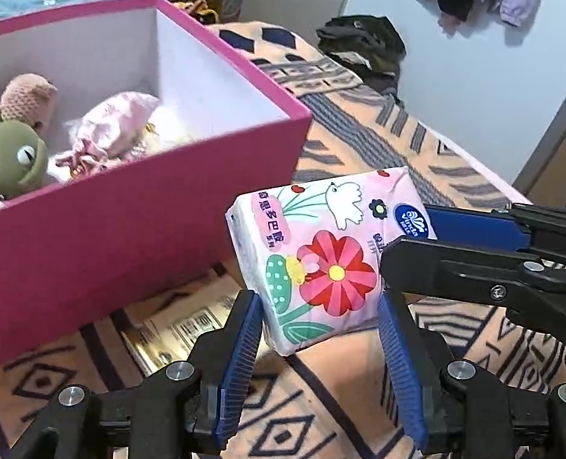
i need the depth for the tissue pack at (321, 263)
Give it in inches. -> 4.7 inches
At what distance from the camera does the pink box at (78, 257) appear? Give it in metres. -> 0.156 metres
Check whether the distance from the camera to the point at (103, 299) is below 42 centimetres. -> yes
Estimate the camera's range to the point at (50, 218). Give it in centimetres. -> 13.0 centimetres
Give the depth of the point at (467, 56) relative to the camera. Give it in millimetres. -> 1264 millimetres
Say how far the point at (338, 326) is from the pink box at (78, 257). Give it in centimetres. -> 12.2 centimetres
